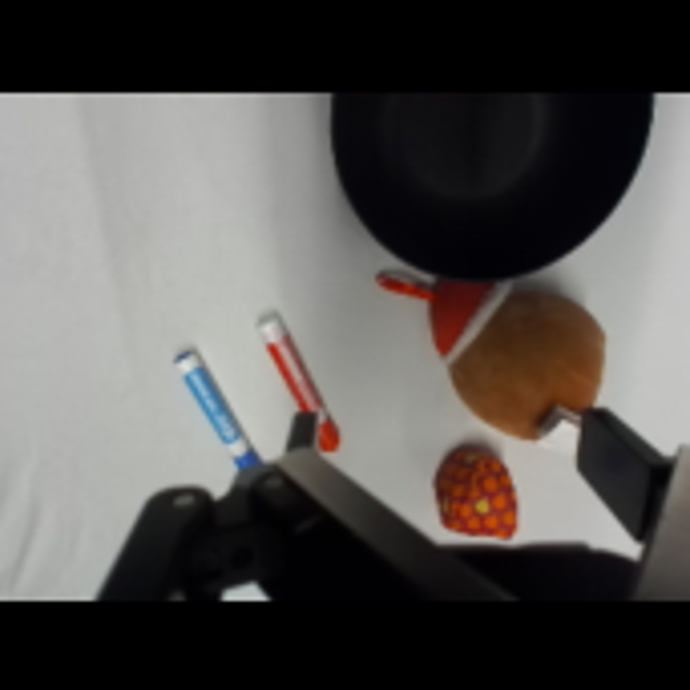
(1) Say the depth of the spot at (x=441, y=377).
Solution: 38.8 cm.
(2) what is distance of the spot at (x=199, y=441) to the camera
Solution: 41.8 cm.
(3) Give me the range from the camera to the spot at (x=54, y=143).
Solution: 33.9 cm.
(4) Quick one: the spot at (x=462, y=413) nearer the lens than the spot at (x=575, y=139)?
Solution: No.
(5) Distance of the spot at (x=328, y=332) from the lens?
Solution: 37.9 cm.
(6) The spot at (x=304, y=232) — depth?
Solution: 35.4 cm.
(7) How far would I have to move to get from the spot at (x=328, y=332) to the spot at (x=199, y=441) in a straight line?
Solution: 15.0 cm.
